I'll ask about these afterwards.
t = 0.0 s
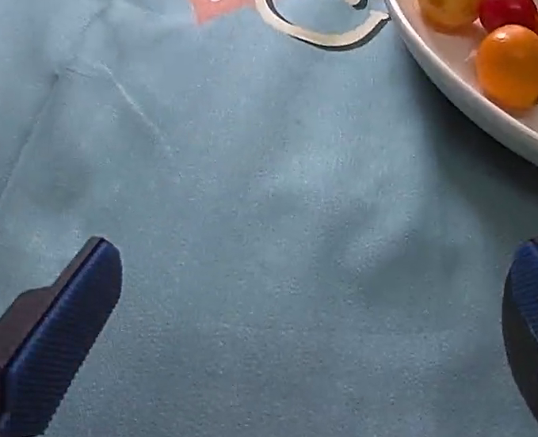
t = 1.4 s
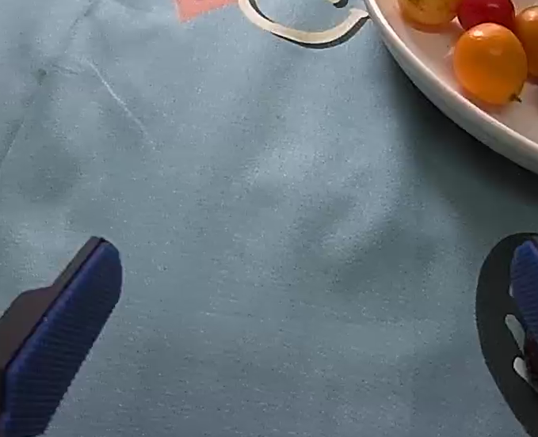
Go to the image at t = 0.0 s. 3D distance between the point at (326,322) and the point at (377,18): 17.3 centimetres
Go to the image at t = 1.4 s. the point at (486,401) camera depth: 14.9 centimetres
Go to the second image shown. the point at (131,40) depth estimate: 22.3 centimetres
